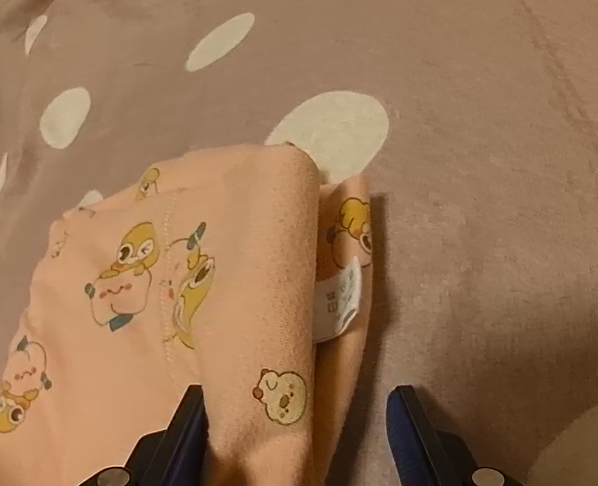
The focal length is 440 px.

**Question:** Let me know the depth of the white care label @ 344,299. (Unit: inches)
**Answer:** 5.0 in

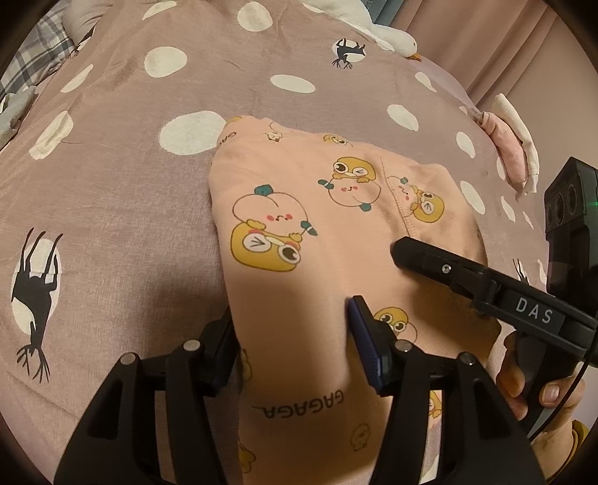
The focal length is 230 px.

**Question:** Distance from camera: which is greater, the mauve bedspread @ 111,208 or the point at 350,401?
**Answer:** The mauve bedspread @ 111,208

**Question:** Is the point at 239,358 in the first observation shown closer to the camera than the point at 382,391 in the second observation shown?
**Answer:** No

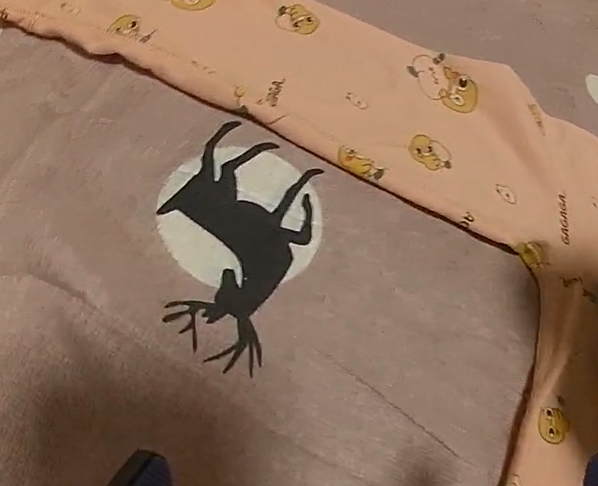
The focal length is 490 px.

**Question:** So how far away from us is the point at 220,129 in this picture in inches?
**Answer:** 8.6 in

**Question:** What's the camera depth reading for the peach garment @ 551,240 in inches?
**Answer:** 9.4 in

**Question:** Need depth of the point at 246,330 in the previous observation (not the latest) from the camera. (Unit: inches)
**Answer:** 3.3 in

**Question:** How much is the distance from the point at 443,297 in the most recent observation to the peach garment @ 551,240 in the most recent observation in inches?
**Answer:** 3.3 in

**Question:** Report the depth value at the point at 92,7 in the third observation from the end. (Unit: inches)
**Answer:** 15.6 in

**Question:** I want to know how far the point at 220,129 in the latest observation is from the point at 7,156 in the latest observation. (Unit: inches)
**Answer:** 3.8 in

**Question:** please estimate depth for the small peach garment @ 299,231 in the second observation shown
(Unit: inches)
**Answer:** 4.4 in

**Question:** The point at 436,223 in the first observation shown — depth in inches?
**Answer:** 5.5 in

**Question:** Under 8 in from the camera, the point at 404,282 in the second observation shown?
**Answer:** Yes

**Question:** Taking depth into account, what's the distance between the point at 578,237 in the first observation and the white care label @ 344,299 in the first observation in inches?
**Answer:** 2.9 in

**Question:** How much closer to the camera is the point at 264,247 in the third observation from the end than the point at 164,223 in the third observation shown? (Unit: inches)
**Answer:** 2.7 in

